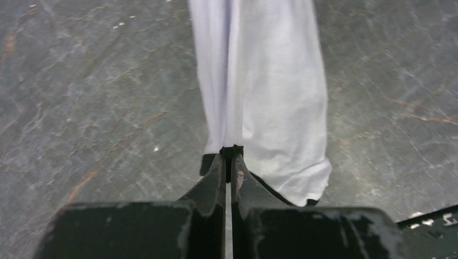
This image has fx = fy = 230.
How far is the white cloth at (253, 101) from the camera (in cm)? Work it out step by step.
Physical size ~ 11.7 cm
Edge pixels: (204, 107), (326, 94)
Apparent size = sqrt((326 - 204)**2 + (107 - 94)**2) = 123 px
Distance = focal length * physical size / apparent size = 230 * 11.7 / 123 = 21.9 cm
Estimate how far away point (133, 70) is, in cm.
23.9
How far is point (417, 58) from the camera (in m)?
0.201
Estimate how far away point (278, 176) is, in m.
0.229
